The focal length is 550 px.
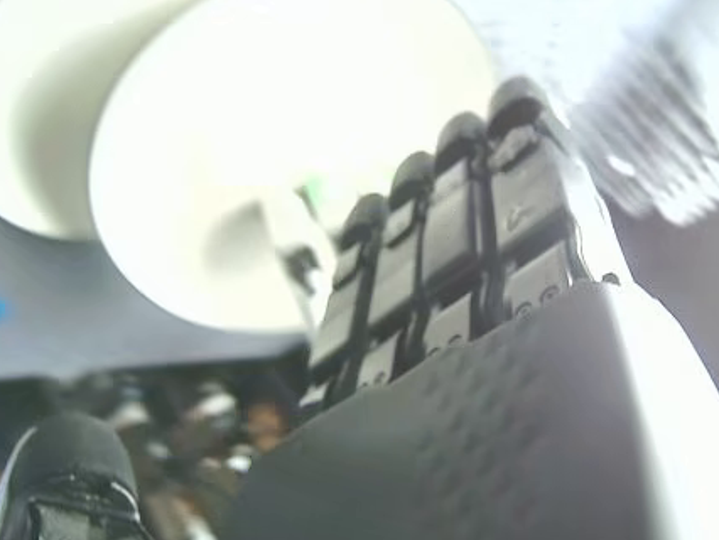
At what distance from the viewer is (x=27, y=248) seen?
0.936ft

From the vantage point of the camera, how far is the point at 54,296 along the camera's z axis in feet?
1.129

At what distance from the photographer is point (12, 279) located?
0.302m

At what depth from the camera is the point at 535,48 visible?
0.397 meters

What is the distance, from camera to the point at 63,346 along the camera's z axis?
1.373 ft

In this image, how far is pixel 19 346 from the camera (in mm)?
376
